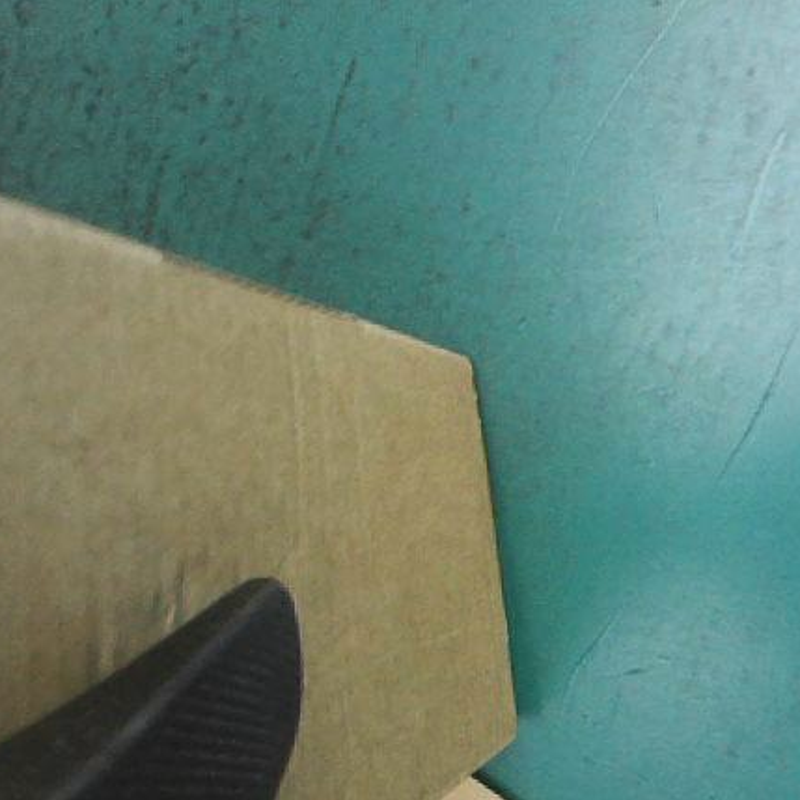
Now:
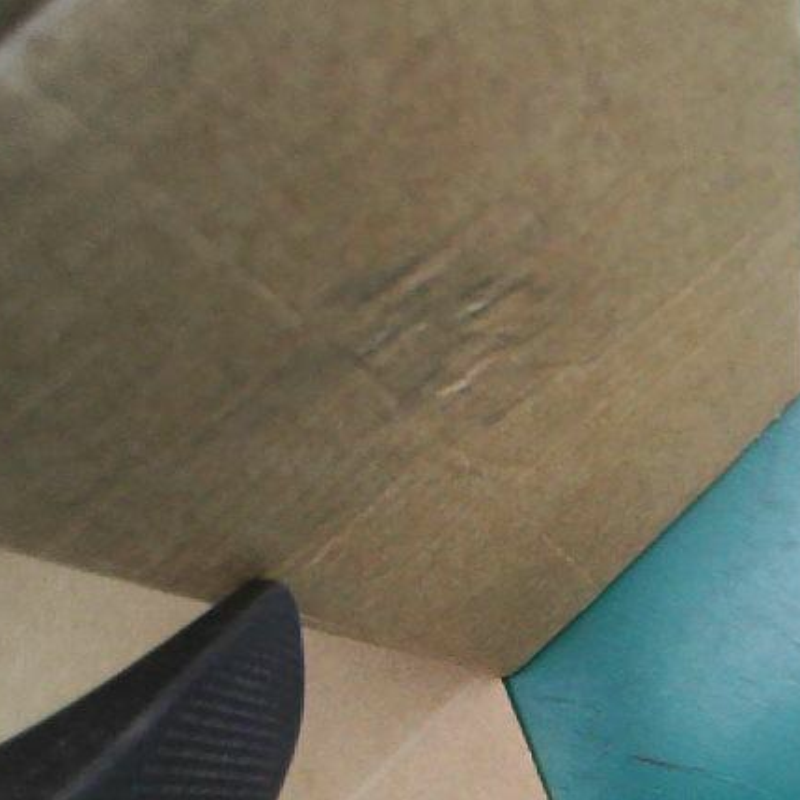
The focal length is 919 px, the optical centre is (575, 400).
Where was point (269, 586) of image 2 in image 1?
on the gripper
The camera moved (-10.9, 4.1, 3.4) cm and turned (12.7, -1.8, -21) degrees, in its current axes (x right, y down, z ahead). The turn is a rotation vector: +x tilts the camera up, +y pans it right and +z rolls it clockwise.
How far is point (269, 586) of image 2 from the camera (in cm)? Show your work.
Match in image 1: it moves with the camera, so can't triangulate
Depth by eye ~ 11.4 cm
